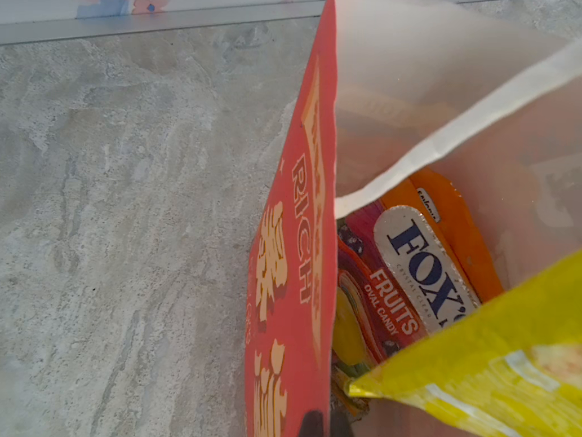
> What's the camera's distance to the surface at (203,393)? No need to be exact.
Close to 320 millimetres.
> What's the camera's distance to the surface at (288,228)? No need to be exact.
Close to 134 millimetres.
> What's the camera's distance to the surface at (85,52)? No need to be exact.
Close to 397 millimetres.
> What's the camera's distance to the surface at (240,185)? No need to be exact.
Close to 383 millimetres.
